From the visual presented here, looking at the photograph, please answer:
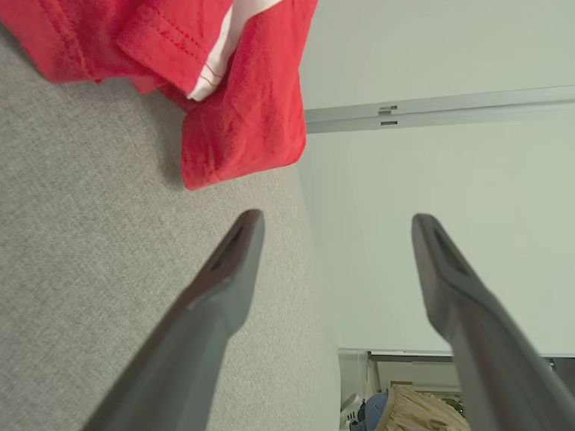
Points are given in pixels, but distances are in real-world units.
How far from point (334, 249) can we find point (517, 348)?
36.03 inches

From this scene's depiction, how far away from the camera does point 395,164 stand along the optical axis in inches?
29.85

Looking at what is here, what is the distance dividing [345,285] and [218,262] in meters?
1.015

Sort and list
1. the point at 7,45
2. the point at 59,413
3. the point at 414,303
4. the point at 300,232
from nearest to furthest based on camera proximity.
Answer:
the point at 7,45
the point at 59,413
the point at 300,232
the point at 414,303

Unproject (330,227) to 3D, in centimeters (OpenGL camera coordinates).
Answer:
(10.9, -2.9, -92.5)

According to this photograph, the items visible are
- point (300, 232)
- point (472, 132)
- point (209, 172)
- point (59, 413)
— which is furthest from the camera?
point (472, 132)

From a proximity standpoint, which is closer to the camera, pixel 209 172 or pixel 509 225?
pixel 209 172

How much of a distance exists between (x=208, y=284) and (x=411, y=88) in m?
0.670

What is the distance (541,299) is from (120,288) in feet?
3.347

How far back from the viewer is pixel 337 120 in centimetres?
72.4

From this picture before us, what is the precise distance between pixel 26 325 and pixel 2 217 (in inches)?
1.43

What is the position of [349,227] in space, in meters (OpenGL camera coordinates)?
(0.154, -0.029, -0.909)

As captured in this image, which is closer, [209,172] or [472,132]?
[209,172]

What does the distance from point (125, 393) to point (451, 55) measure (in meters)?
0.683

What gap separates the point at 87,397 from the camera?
14.7 centimetres

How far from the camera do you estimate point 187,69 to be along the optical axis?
0.130 meters

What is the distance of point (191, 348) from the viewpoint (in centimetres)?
7.0

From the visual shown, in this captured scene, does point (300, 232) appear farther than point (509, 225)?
No

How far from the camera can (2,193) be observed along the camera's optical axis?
0.116m

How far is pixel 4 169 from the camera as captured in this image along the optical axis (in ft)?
0.381

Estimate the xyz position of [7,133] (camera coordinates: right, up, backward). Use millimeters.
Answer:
(-85, 25, -116)

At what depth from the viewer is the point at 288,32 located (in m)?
0.155

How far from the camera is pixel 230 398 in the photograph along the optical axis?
0.244m
